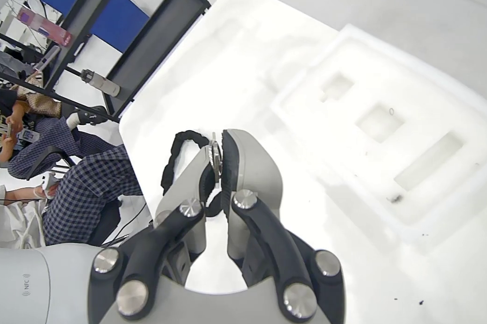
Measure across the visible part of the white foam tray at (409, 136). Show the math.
Actual size ~ 20.3 cm
Edges: (345, 181), (444, 74)
Size in pixels = sqrt((444 - 345)**2 + (181 - 74)**2) = 146 px
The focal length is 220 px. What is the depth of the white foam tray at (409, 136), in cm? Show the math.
Depth = focal length * actual size / size in pixels = 220 * 20.3 / 146 = 30.6 cm
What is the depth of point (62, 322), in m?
0.388
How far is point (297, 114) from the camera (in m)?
0.399
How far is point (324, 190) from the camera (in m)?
0.376
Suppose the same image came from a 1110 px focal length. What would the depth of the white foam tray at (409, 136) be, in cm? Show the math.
Depth = focal length * actual size / size in pixels = 1110 * 20.3 / 146 = 154.3 cm
